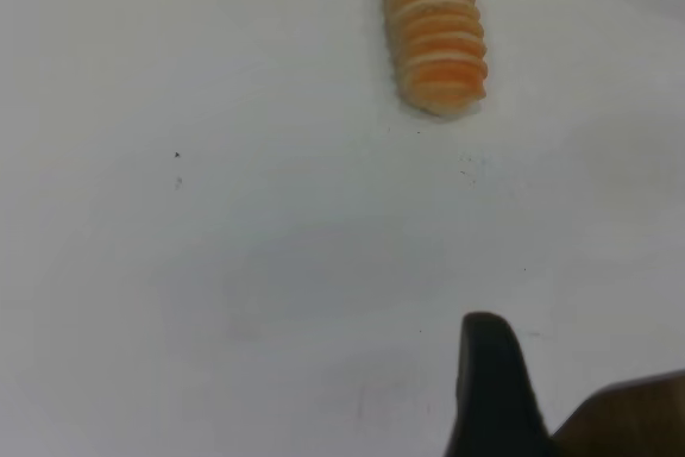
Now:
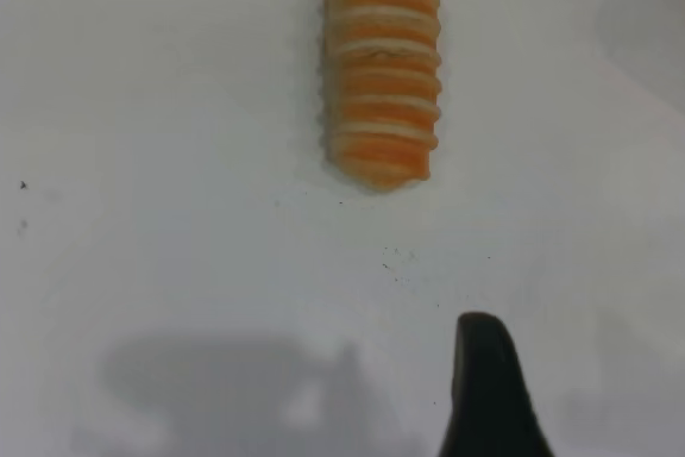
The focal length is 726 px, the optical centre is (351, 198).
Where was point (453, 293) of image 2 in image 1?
[524, 181]
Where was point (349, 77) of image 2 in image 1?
[406, 30]
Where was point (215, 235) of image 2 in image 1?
[324, 164]
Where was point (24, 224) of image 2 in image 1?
[182, 174]
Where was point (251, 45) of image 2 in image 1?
[331, 37]
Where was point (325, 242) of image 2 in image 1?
[410, 158]
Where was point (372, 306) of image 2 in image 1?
[457, 198]
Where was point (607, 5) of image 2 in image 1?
out of view
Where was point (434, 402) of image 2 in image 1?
[524, 262]
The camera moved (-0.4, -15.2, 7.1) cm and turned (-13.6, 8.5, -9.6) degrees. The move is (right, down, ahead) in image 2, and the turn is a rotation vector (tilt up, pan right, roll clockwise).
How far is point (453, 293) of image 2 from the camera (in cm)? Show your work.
Match in image 1: (524, 181)
Lens distortion: small
Corrected for the turn = (524, 181) rotated by (13.6, -8.5, 9.6) degrees = (432, 28)
Parallax in y = 28 − 293 = -265 px
Pixels from centre = 28 − 198 = -170 px
Depth = (focal length × move down − pixels from centre × move ahead) / parallax = (726 × (-15.2) − (-170) × 7.1) / (-265) = (-11035.2 − (-1207)) / (-265) = -9828.2 / (-265) = 37.1 cm
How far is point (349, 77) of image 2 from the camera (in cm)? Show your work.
Match in image 1: (406, 30)
Lens distortion: small
Corrected for the turn = (406, 30) rotated by (13.6, -8.5, 9.6) degrees = (343, -161)
Parallax in y = -161 − 77 = -238 px
Pixels from centre = -161 − 198 = -359 px
Depth = (focal length × move down − pixels from centre × move ahead) / parallax = (726 × (-15.2) − (-359) × 7.1) / (-238) = (-11035.2 − (-2548.9)) / (-238) = -8486.3 / (-238) = 35.7 cm
